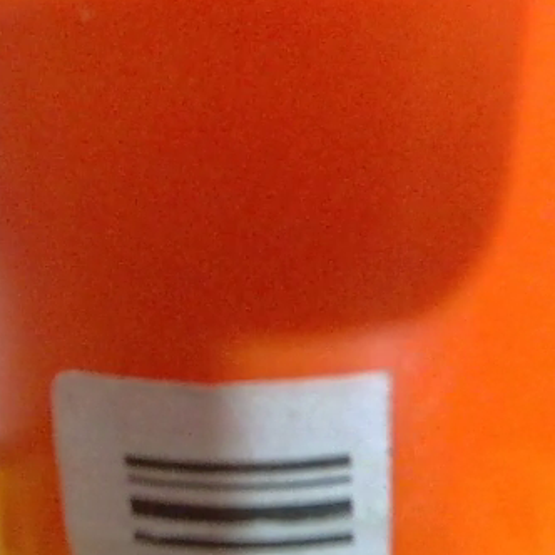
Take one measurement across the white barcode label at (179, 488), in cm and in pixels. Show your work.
Actual size ≈ 2.6 cm
Edges: (62, 488), (388, 488)
Size in the image = 388 - 62 = 326 px
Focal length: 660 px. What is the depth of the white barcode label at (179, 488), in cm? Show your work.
Depth = focal length × actual size / size in the image = 660 × 2.6 / 326 = 5.3 cm
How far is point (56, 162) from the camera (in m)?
0.05
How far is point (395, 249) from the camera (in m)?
0.05
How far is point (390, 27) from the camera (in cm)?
4.4
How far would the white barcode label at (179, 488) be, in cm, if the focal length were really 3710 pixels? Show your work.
Depth = focal length × actual size / size in the image = 3710 × 2.6 / 326 = 29.6 cm
